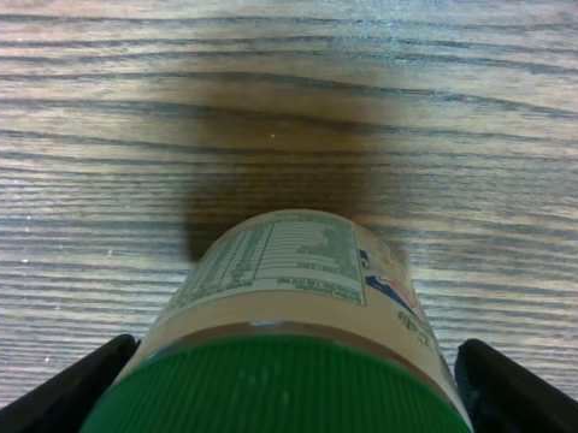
distance from camera to the spot at (64, 343)? Reply in plain English.
Answer:
Around 0.135 m.
Distance of the spot at (272, 236) relative to the spot at (384, 153)? Reply in plain English.
Answer:
The distance is about 0.039 m.
distance camera the green-lidded jar at (277, 265)
Reply in plain English.
Answer:
0.080 m from the camera.
Based on this photo, what's the distance between the spot at (471, 398) and the green-lidded jar at (277, 265)? Reply in plain English.
Answer:
They're about 0.053 m apart.
